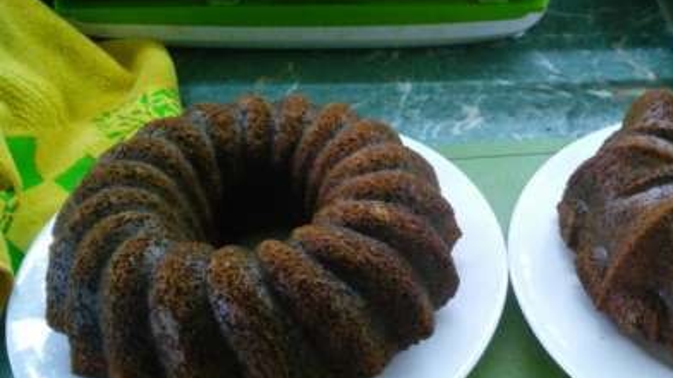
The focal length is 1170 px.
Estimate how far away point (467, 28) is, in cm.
88.9
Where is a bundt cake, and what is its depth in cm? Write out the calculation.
Pixel: (260, 292)
Opposite edges: (47, 296), (452, 217)
Apparent size = √((452 - 47)² + (296 - 217)²) = 413 px
Real size ≈ 22.6 cm
Distance from the camera = focal length × real size / apparent size = 1170 × 22.6 / 413 = 64.0 cm
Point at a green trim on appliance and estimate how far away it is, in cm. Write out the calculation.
Pixel: (299, 7)
Opposite edges: (55, 7), (546, 4)
Apparent size = √((546 - 55)² + (7 - 4)²) = 491 px
Real size ≈ 36.4 cm
Distance from the camera = focal length × real size / apparent size = 1170 × 36.4 / 491 = 86.7 cm
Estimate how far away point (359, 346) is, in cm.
63.0
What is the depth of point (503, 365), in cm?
68.9
